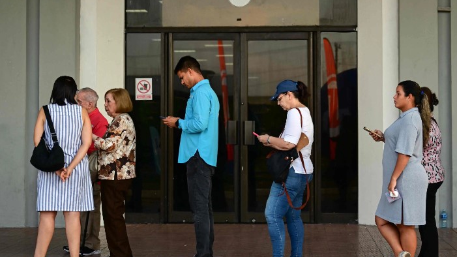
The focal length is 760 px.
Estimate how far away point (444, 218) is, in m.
10.070
